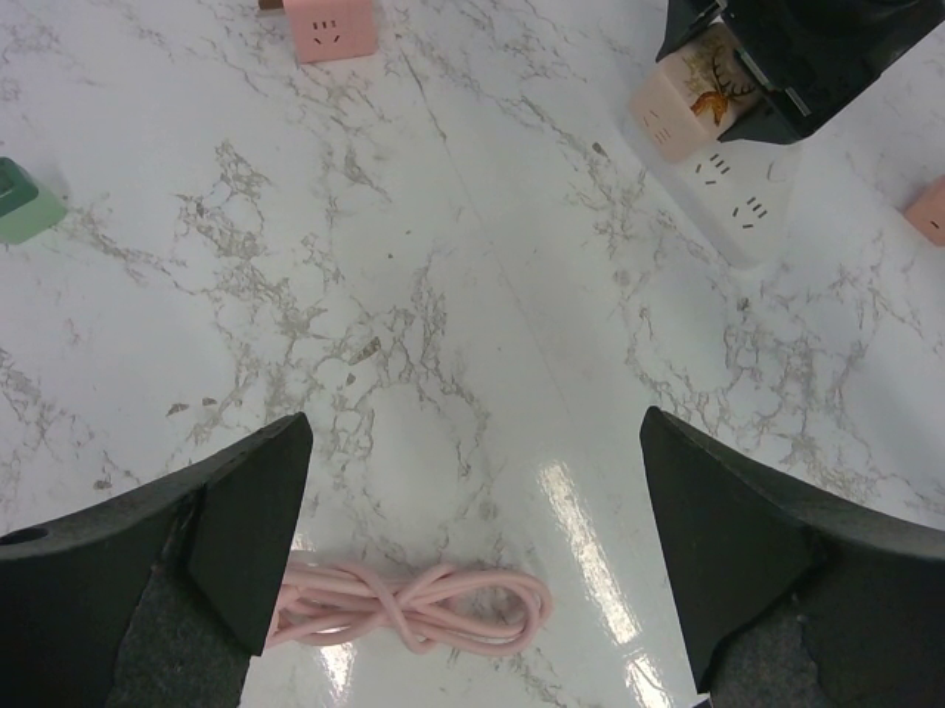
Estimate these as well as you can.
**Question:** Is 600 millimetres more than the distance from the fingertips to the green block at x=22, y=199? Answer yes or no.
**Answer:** Yes.

